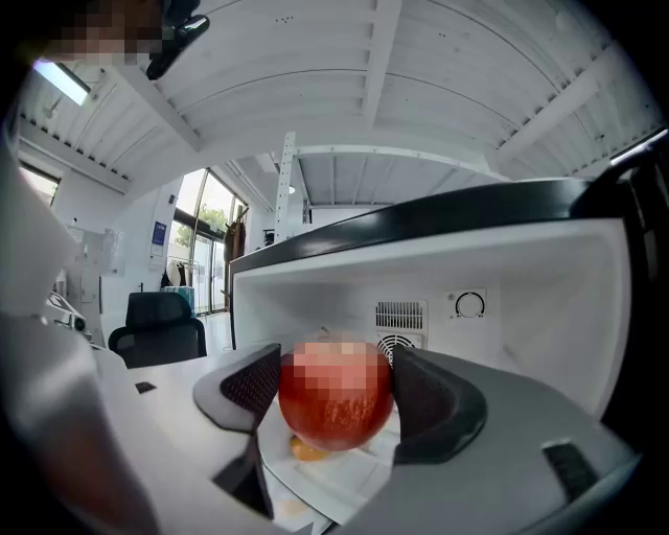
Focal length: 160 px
Q: I need to know which is nearer the camera, the surface at (379, 253) or the surface at (209, 187). Answer in a sentence.
A: The closer one is the surface at (379, 253).
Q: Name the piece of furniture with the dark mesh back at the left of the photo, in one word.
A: Chair
Q: Next: the surface at (437, 136) or the red apple at (336, 409), which is closer to the camera? Answer in a sentence.
A: The red apple at (336, 409) is closest.
Q: Is the surface at (285, 307) nearer to the camera than the surface at (197, 291), or the other way round? Answer in a sentence.
A: The surface at (285, 307) sits closer.
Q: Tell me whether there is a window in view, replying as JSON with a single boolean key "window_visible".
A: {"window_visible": true}
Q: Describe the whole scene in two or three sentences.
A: A gripper with dark, textured pads holds a round red fruit in front of an open white compartment with a dark top edge, which looks like a small appliance. Below the fruit is a pale surface with something orange on it. Behind is a bright white room with a beamed ceiling, a dark office chair and tall windows with greenery outside.
Q: If I'm looking through this camera, how far away is the surface at (407, 287)? Answer in a sentence.
A: The surface at (407, 287) sits about 262mm away.
